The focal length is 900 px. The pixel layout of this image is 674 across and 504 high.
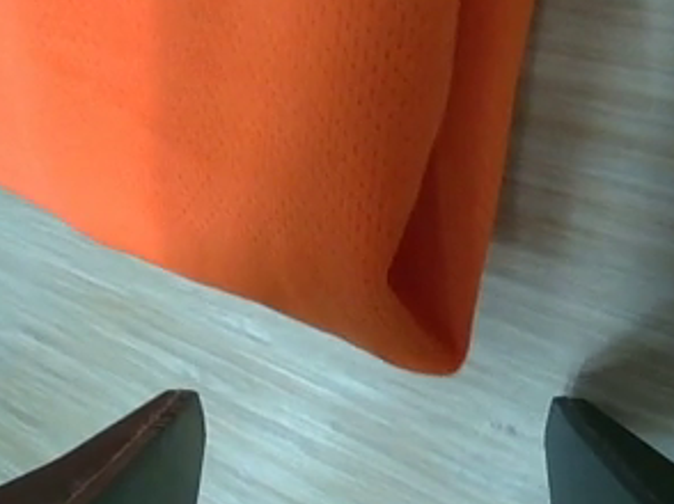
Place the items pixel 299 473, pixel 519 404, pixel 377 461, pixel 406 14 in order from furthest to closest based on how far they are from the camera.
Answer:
pixel 299 473
pixel 377 461
pixel 519 404
pixel 406 14

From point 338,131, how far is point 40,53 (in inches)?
2.28

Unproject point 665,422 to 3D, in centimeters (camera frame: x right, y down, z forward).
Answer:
(5.2, 2.7, 13.7)

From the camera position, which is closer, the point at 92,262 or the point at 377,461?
the point at 377,461

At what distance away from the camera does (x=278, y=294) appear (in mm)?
134

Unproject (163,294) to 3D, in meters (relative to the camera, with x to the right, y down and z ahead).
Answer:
(-0.040, 0.010, 0.213)

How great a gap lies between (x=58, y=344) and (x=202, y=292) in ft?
0.27

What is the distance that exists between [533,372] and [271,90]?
0.219ft

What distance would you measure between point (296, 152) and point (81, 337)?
0.499ft

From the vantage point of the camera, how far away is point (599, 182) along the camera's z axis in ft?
0.41

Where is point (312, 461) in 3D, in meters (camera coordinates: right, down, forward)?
(-0.005, 0.049, 0.207)

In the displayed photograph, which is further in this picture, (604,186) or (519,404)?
(519,404)

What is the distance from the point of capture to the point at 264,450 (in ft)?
0.72

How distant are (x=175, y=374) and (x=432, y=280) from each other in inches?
4.56

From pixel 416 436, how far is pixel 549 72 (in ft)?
0.28

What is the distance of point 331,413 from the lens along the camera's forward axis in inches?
7.60

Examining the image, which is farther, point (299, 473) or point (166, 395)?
point (299, 473)

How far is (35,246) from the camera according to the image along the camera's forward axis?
0.797 ft

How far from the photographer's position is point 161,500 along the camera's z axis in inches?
4.79

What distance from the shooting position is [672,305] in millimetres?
127

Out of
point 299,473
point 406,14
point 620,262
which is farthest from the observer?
point 299,473

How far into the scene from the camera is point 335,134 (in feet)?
0.38

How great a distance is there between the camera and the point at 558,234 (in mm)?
134
